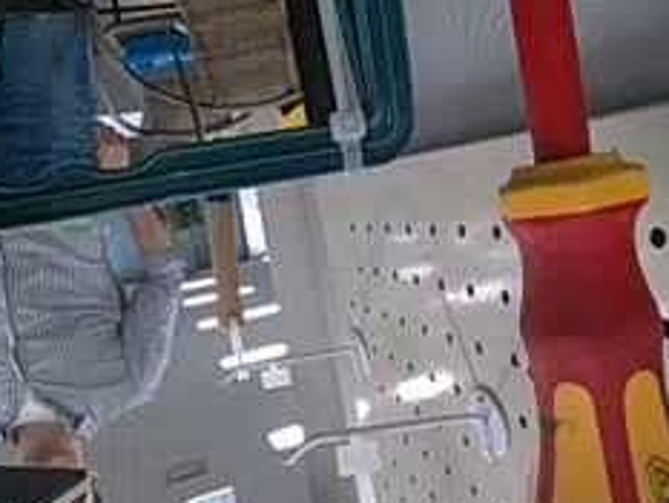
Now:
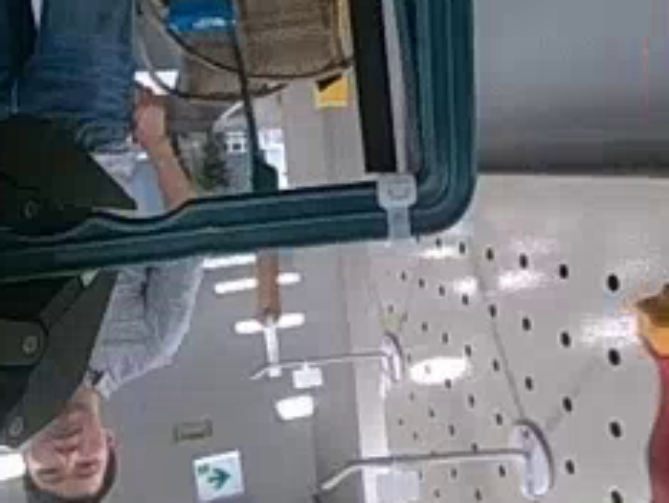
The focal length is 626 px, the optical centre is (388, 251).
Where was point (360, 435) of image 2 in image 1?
hidden
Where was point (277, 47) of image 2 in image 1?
[237, 76]
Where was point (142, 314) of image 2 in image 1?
[119, 355]
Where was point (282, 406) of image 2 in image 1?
[274, 437]
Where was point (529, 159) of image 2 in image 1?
[464, 137]
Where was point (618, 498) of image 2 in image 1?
hidden
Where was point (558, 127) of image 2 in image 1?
[485, 102]
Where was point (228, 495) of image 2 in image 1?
out of view
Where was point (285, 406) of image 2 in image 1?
[276, 437]
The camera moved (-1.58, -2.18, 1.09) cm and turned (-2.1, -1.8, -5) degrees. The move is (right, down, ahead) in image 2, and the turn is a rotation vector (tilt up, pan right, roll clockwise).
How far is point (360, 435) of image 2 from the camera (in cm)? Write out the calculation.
In image 1: hidden, so can't triangulate
Estimated depth ~ 240.3 cm
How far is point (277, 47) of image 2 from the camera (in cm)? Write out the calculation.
In image 1: (237, 76)
Lens distortion: small
Without the rotation = (237, 76) rotated by (2.1, 1.8, 5) degrees = (273, 41)
Parallax in y = 41 - 47 = -6 px, too small to triangulate
Estimated depth ~ 199.0 cm
